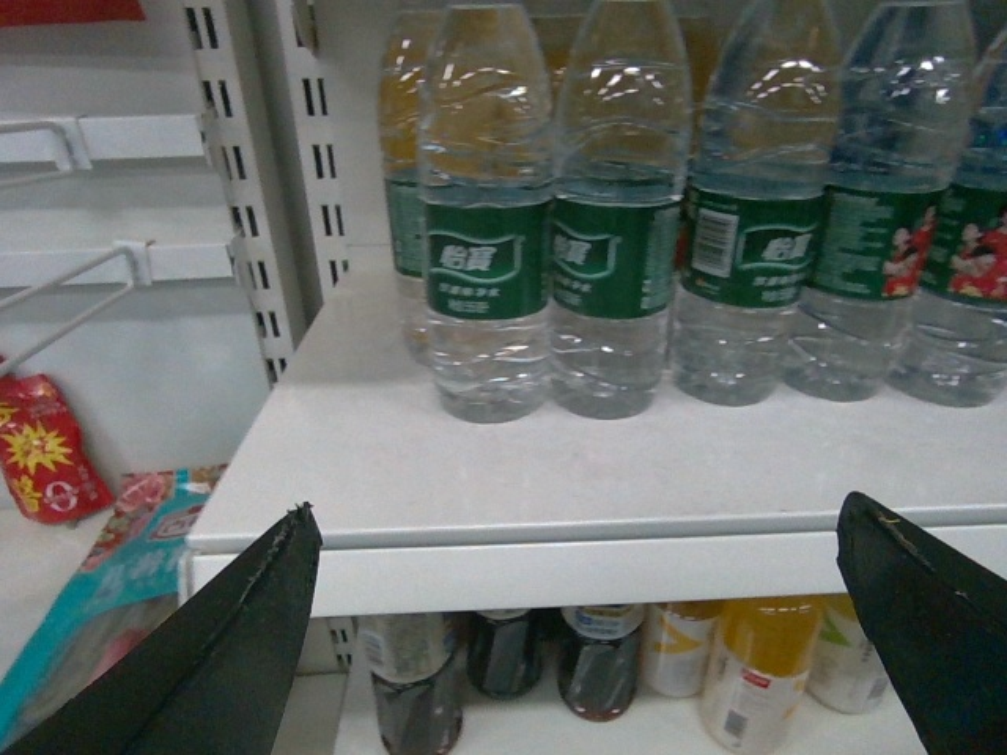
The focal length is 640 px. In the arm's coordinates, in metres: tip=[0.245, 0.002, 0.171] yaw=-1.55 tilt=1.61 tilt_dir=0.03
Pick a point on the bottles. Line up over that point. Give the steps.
Bottles: at (490, 236)
Going straight down, the gripper lands: below the picture
Gap right in the picture: about -0.021 m
Gap up in the picture: about 0.209 m
Picture right, in the arm's axes = (cos(yaw), sin(yaw)) = (cos(-1.55), sin(-1.55)) = (0.021, -1.000)
Picture up, in the arm's axes = (-sin(yaw), cos(yaw)) = (1.000, 0.021)
Move = gap right * picture right + gap up * picture up = -0.021 * (0.021, -1.000) + 0.209 * (1.000, 0.021) = (0.209, 0.025) m
New position = tip + move = (0.245, 0.002) + (0.209, 0.025) = (0.454, 0.027) m
Length of the move = sqrt(0.209^2 + 0.025^2) = 0.210 m
Lined up to begin with (within 0.02 m)? 0.210 >= 0.02, so no
